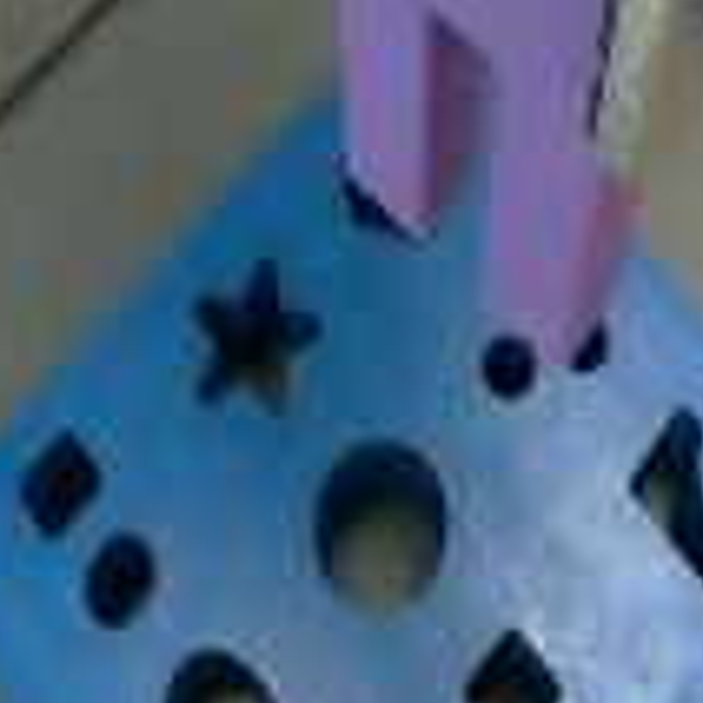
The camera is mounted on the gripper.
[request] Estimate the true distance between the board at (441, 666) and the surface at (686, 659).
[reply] 7.4cm
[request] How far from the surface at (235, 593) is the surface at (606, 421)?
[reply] 12.6cm
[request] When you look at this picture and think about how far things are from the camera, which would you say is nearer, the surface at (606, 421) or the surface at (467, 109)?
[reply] the surface at (467, 109)
